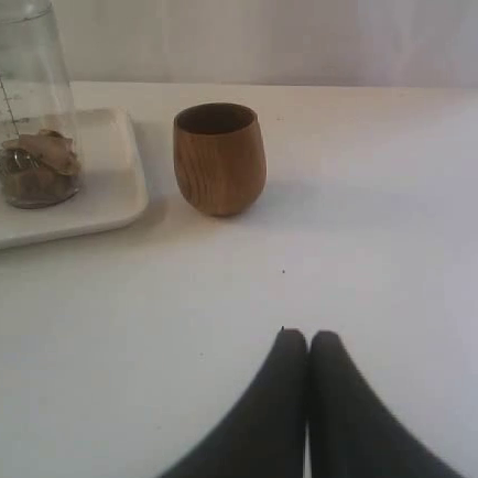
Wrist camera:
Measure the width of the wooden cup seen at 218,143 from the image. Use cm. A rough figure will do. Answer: 7 centimetres.
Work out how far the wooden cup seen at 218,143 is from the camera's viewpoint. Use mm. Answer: 414 millimetres.
